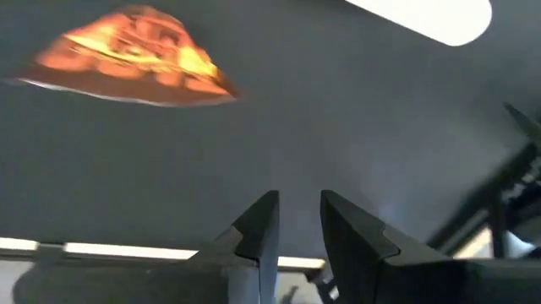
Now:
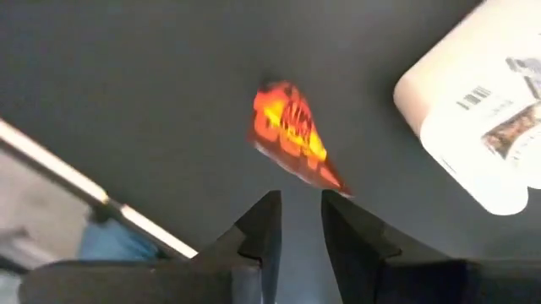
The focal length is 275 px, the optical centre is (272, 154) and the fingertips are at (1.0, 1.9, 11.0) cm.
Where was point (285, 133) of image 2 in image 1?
[115, 57]
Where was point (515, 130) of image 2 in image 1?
out of view
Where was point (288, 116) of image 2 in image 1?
[128, 37]
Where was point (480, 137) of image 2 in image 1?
out of view
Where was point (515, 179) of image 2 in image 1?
out of view
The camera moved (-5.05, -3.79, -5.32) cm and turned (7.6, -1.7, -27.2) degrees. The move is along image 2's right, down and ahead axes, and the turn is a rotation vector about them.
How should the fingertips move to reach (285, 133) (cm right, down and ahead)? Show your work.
In image 1: (115, 57)
Lens distortion: small
Corrected for the turn = (115, 57) rotated by (-7.6, 1.7, 27.2) degrees = (182, 42)
Parallax in x = 182 - 285 = -103 px
Pixels from centre = 182 - 272 = -90 px
Depth = (focal length * move right - pixels from centre * move ahead) / parallax = (275 * (-5.05) - (-90) * (-5.32)) / (-103) = (-1388.75 - 478.8) / (-103) = -1867.55 / (-103) = 18.1 cm
Right of the camera = (x - centre x) * depth / focal length = (285 - 272) * 18.1 / 275 = 0.9 cm
Down from the camera = (y - centre y) * depth / focal length = (133 - 154) * 18.1 / 275 = -1.4 cm
Offset = (right, down, depth) - fingertips = (0.9, -1.4, 18.1) - (1.0, 1.9, 11.0) = (-0.1, -3.3, 7.1) cm
Between the fingers? no
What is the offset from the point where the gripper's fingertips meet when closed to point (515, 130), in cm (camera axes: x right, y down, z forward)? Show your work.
In image 1: out of view, so can't triangulate
Depth by eye ≈ 18.6 cm
Right of the camera ≈ 16.7 cm
Down from the camera ≈ -1.7 cm
Offset = (right, down, depth) - fingertips = (16.7, -1.7, 18.6) - (1.0, 1.9, 11.0) = (15.7, -3.6, 7.6) cm
Between the fingers? no
